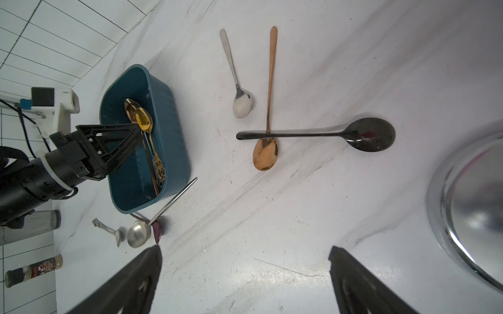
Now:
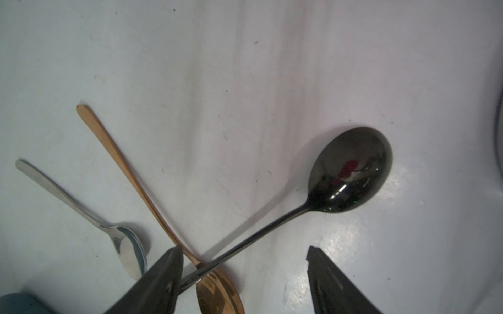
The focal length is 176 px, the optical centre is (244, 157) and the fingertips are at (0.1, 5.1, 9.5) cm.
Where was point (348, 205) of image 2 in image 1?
[357, 148]
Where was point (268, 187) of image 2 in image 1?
[327, 121]
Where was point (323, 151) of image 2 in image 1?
[364, 120]
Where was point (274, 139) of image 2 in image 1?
[347, 102]
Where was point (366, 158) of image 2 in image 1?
[379, 137]
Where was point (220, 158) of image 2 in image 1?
[317, 94]
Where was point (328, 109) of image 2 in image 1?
[381, 106]
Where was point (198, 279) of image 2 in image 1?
[264, 136]
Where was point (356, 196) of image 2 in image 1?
[362, 147]
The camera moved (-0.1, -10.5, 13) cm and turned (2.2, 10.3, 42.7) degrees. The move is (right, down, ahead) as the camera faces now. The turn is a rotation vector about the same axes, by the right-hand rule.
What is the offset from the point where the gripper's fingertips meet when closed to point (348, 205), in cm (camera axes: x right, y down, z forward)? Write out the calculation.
In image 1: (357, 148)
Lens distortion: small
Corrected for the turn = (357, 148) rotated by (-2.2, -10.3, -42.7) degrees = (289, 98)
Parallax in y = 98 - 205 = -107 px
Pixels from centre = 98 - 157 = -59 px
Depth = (focal length × move down - pixels from centre × move ahead) / parallax = (176 × (-10.5) - (-59) × 13) / (-107) = (-1848 - (-767)) / (-107) = -1081 / (-107) = 10.1 cm
Right of the camera ≈ 6.0 cm
Down from the camera ≈ 2.6 cm
Offset = (right, down, depth) - fingertips = (6.0, 2.6, 10.1) - (0.1, 5.1, 9.5) = (5.9, -2.5, 0.6) cm
Between the fingers? no
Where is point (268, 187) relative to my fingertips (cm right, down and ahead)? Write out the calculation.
In image 1: (327, 121)
Lens distortion: small
Corrected for the turn = (327, 121) rotated by (-2.2, -10.3, -42.7) degrees = (253, 96)
Parallax in y = 96 - 187 = -91 px
Pixels from centre = 96 - 157 = -61 px
Depth = (focal length × move down - pixels from centre × move ahead) / parallax = (176 × (-10.5) - (-61) × 13) / (-91) = (-1848 - (-793)) / (-91) = -1055 / (-91) = 11.6 cm
Right of the camera = (x - centre x) × depth / focal length = (268 - 244) × 11.6 / 176 = 1.6 cm
Down from the camera = (y - centre y) × depth / focal length = (187 - 157) × 11.6 / 176 = 2.0 cm
Offset = (right, down, depth) - fingertips = (1.6, 2.0, 11.6) - (0.1, 5.1, 9.5) = (1.5, -3.1, 2.1) cm
Between the fingers? no
